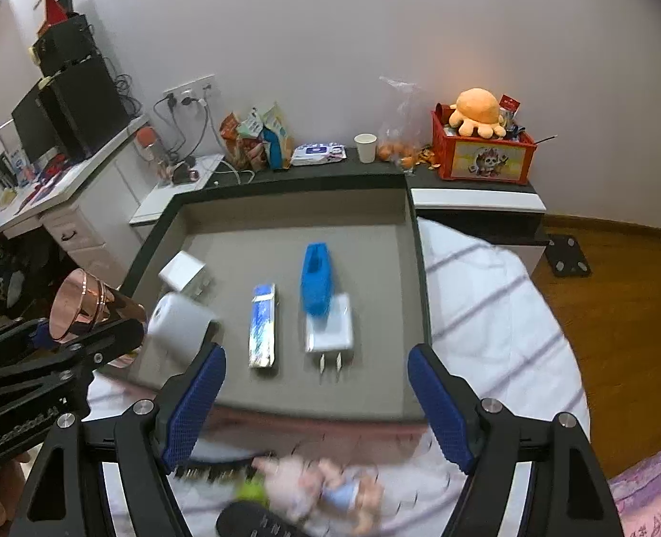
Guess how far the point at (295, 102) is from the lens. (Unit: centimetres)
About 93.7 cm
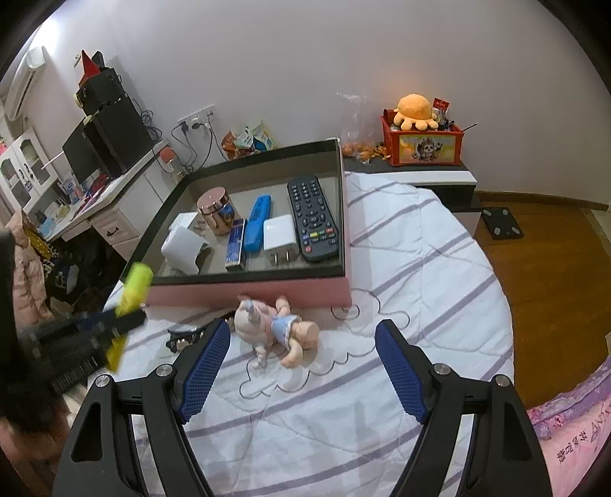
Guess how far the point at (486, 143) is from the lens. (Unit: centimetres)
About 84.3 cm
